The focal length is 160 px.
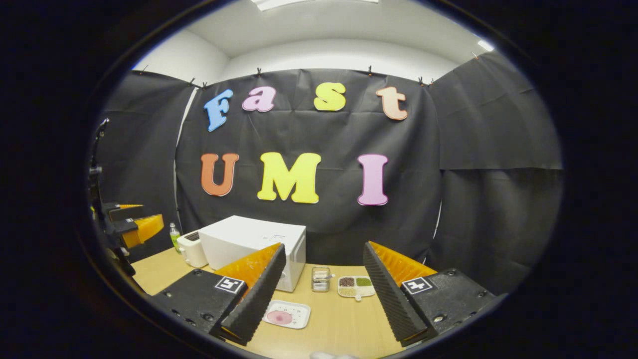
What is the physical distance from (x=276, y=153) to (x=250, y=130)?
9.24 inches

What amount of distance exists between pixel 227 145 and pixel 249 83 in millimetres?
502

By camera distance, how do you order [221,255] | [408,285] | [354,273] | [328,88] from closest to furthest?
1. [408,285]
2. [221,255]
3. [354,273]
4. [328,88]

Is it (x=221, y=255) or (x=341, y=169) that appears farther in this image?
(x=341, y=169)

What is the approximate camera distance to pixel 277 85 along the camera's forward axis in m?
0.78

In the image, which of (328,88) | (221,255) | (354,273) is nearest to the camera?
(221,255)

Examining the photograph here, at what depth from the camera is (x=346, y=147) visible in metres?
0.78

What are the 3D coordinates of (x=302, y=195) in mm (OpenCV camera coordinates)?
(-91, 69, 822)

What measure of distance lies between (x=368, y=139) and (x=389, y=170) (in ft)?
0.69

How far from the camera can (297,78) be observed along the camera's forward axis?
762mm

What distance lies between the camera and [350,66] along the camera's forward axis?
727mm

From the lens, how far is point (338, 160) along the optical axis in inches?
31.14

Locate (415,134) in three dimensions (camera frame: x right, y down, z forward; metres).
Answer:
(0.514, -0.303, 0.706)

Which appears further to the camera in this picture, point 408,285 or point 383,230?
point 383,230

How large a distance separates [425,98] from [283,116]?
86.9 centimetres

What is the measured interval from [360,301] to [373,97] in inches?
43.45

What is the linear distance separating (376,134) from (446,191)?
51.5cm

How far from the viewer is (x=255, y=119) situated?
0.81m

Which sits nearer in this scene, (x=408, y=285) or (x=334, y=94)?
(x=408, y=285)

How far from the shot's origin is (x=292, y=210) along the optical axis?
0.83m

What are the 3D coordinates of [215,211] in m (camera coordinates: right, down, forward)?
(-0.672, 0.196, 0.842)

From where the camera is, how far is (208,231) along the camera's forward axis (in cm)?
50.6

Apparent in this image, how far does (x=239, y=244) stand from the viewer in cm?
47.0
